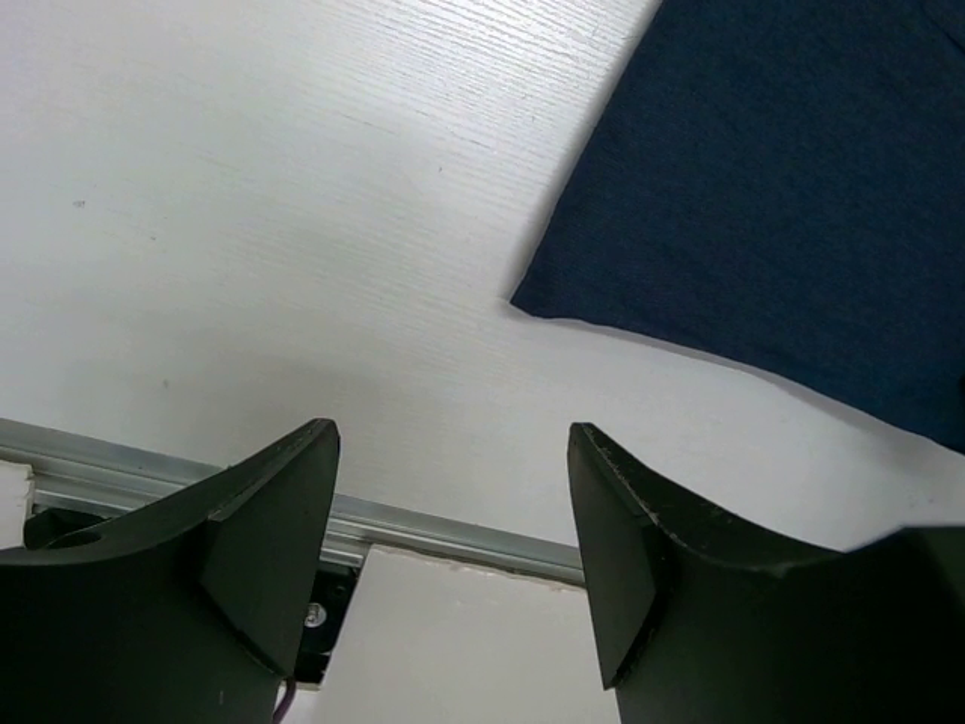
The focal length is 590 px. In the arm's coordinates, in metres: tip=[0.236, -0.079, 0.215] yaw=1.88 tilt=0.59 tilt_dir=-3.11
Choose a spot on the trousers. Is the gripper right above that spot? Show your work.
Trousers: at (754, 198)
Going straight down, the gripper lands at: (399, 288)
Error right in the image ≈ 0.202 m
Error up in the image ≈ 0.050 m
Image right, in the arm's axes = (cos(yaw), sin(yaw)) = (cos(1.88), sin(1.88)) = (-0.304, 0.953)
Image up, in the arm's axes = (-sin(yaw), cos(yaw)) = (-0.953, -0.304)
Move = error right × image right + error up × image up = 0.202 × (-0.304, 0.953) + 0.050 × (-0.953, -0.304) = (-0.109, 0.177) m
Target = tip + move = (0.236, -0.079) + (-0.109, 0.177) = (0.127, 0.098) m
Length of the move = √((-0.109)² + 0.177²) = 0.208 m
Lined up (within 0.02 m)? 0.208 ≥ 0.02, so no
